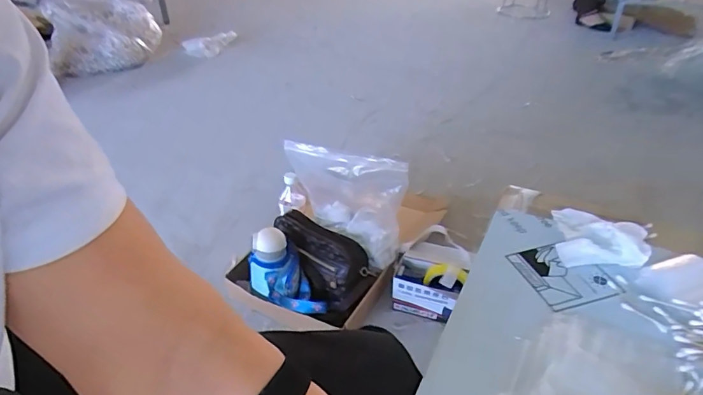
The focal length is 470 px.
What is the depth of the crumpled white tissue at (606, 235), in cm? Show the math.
Edge pixels: (555, 246), (651, 246)
Real span ≈ 11.3 cm
Span in the image = 651 − 555 = 96 px
Depth = focal length × real span / span in the image = 470 × 11.3 / 96 = 55.3 cm
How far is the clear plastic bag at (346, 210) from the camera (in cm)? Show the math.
Edge pixels: (372, 156), (372, 267)
Real span ≈ 25.2 cm
Span in the image = 267 − 156 = 111 px
Depth = focal length × real span / span in the image = 470 × 25.2 / 111 = 106.7 cm
